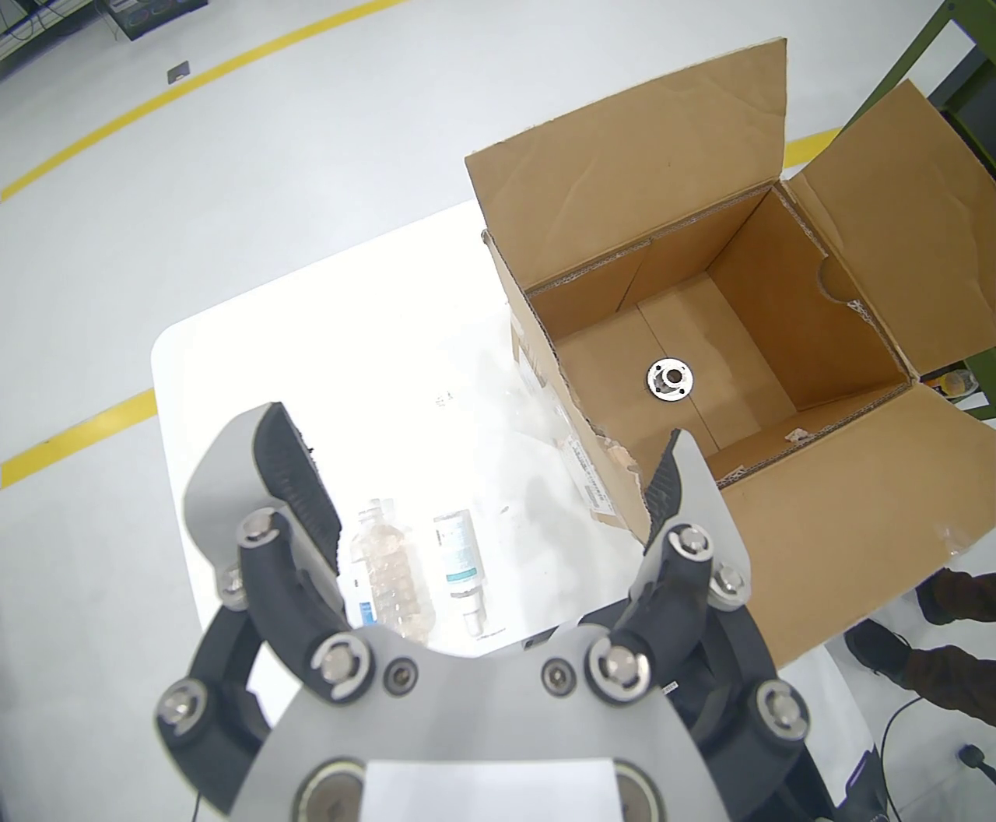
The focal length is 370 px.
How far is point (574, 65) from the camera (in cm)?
129.2
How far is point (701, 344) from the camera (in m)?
0.484
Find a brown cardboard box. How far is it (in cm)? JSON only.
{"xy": [644, 230], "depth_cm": 35.1}
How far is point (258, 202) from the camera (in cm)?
122.1
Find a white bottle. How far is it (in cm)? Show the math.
Pixel: (454, 529)
Edge pixels: (451, 513), (477, 636)
Size in pixels = √((477 − 451)² + (636 − 513)²) = 126 px
Actual size ≈ 14.6 cm
Depth = focal length × actual size ÷ size in pixels = 370 × 14.6 ÷ 126 = 42.9 cm
